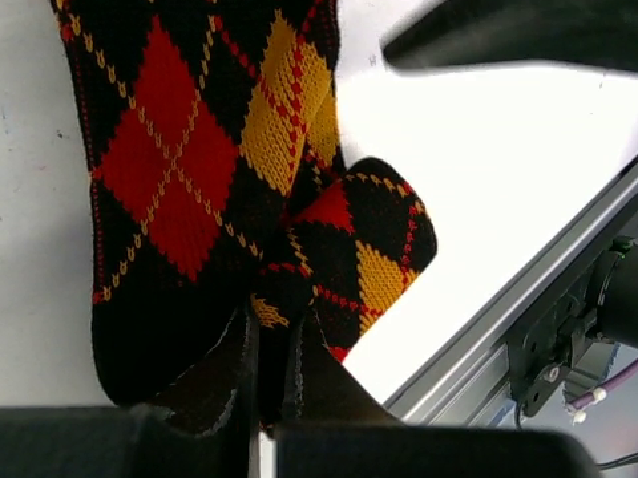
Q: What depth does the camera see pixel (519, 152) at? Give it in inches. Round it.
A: 10in.
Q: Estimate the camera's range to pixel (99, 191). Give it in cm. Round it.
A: 12cm.
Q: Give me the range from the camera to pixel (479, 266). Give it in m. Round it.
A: 0.25m.
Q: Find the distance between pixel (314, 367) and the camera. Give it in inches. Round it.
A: 4in.
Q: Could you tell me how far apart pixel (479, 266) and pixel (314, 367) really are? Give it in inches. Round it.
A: 7in.
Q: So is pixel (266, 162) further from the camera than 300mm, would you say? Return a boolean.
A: False
